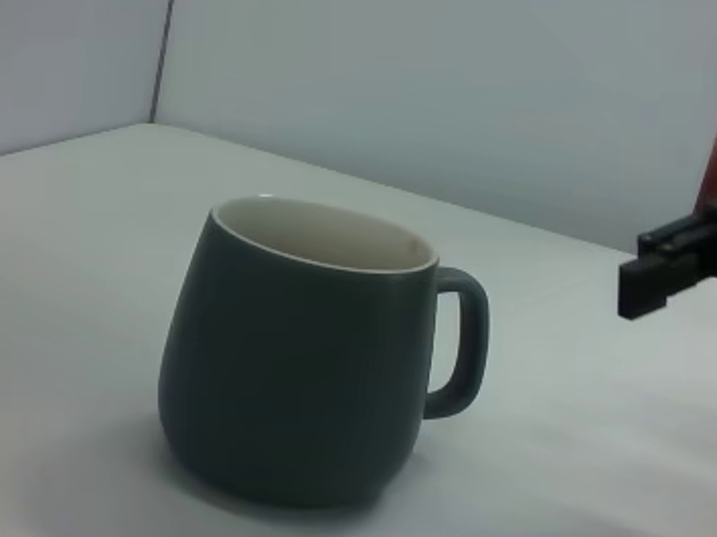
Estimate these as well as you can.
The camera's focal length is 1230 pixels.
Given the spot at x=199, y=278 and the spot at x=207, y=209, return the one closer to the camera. the spot at x=199, y=278
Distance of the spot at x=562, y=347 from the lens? 24.7 inches
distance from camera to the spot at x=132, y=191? 28.9 inches
